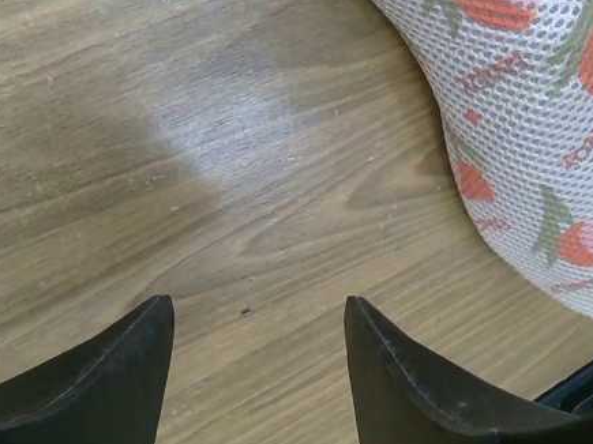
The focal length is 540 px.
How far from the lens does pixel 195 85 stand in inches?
6.53

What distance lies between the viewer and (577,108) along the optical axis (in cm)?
17.5

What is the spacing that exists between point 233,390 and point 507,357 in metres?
0.170

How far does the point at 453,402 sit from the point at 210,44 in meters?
0.128

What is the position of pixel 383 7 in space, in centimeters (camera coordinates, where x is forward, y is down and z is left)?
(17.0, -6.7, -2.7)

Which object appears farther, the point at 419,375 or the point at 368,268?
the point at 368,268

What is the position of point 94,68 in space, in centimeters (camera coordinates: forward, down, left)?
(15.1, -4.3, 5.7)

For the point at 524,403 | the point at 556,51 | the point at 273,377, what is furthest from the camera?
the point at 273,377

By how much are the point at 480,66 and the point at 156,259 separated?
4.77 inches

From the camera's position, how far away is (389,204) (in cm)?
22.0

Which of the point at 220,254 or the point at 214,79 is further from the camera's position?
the point at 220,254

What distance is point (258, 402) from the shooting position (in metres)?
0.224

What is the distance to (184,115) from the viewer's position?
0.549ft

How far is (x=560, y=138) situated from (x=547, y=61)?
0.101 feet

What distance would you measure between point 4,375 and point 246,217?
0.095m

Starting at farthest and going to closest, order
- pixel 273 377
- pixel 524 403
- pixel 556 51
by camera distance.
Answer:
pixel 273 377 → pixel 556 51 → pixel 524 403

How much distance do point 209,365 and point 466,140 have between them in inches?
5.07

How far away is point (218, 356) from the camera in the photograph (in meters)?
0.206

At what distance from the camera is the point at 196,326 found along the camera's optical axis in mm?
196

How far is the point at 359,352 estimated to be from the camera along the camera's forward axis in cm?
12.4

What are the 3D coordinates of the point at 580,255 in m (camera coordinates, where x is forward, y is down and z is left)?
(0.221, 0.014, -0.116)

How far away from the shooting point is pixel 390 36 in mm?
193
